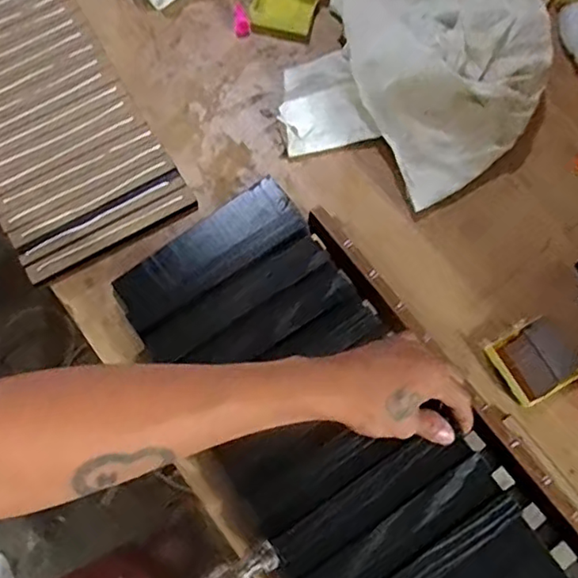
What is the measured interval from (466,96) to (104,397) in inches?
17.01

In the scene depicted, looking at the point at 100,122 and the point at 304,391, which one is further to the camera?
the point at 100,122

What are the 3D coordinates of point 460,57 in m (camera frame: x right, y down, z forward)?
(0.159, -0.216, 0.579)

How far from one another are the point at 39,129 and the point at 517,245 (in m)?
0.496

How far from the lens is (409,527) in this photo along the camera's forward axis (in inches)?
18.38

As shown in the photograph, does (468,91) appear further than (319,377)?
Yes

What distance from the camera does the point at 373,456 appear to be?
48.0cm

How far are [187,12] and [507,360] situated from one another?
1.651 feet

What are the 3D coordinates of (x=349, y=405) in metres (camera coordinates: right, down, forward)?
(0.041, 0.080, 0.405)

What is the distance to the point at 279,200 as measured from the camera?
587 millimetres

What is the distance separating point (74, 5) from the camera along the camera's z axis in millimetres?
672

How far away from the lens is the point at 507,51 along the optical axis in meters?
0.591

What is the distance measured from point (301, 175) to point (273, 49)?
156 mm

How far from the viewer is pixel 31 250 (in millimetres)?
566

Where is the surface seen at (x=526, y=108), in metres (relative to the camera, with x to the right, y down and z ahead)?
(0.222, -0.169, 0.583)

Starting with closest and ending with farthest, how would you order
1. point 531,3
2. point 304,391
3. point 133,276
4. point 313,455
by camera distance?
1. point 304,391
2. point 313,455
3. point 133,276
4. point 531,3

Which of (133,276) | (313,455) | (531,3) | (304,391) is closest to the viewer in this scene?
(304,391)

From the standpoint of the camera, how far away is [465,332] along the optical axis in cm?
56.3

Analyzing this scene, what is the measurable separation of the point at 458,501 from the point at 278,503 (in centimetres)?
14.3

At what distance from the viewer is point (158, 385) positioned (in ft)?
1.169

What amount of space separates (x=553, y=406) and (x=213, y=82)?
466mm

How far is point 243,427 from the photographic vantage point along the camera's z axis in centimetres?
38.6

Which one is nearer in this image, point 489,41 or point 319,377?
point 319,377
